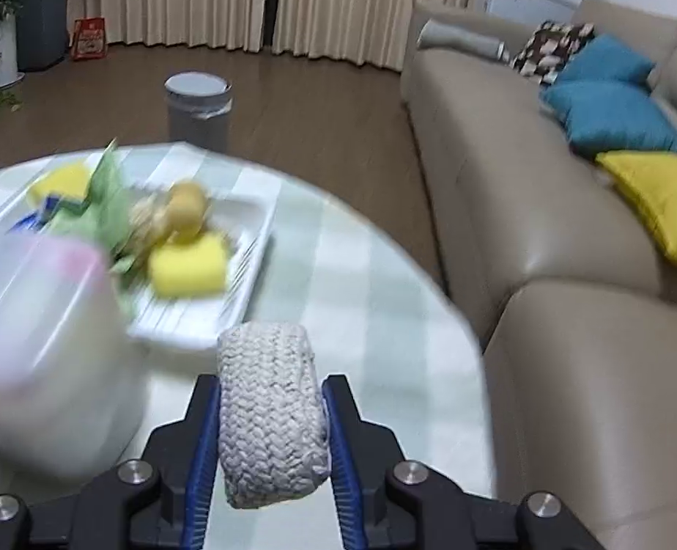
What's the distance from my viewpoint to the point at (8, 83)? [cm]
184.3 cm
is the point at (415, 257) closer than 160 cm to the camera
yes
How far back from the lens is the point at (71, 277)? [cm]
19.0 cm
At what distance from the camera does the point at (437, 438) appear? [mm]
299 mm
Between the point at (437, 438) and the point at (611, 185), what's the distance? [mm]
892 mm
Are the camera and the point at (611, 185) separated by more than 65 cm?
yes
